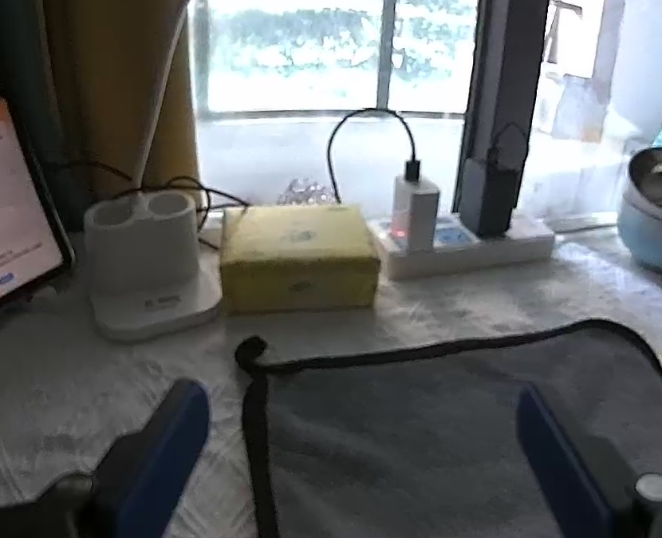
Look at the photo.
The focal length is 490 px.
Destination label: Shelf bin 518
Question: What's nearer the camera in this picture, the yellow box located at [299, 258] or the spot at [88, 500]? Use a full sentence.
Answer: Comparing how far the yellow box located at [299, 258] and the spot at [88, 500] are from the camera, the nearer is the spot at [88, 500].

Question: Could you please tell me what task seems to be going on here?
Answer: Possibly handling or folding a cloth

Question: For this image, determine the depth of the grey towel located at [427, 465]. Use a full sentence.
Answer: Relative to the camera, the grey towel located at [427, 465] sits at a depth of 0.247 metres.

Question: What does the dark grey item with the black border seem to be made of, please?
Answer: It seems to be made of soft fabric.

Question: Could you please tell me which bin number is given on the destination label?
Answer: The destination label gives bin number 518.

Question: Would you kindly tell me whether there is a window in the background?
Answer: Yes, there is a window in the background.

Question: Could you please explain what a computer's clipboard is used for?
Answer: A clipboard temporarily holds copied or cut data so that it can be pasted elsewhere.

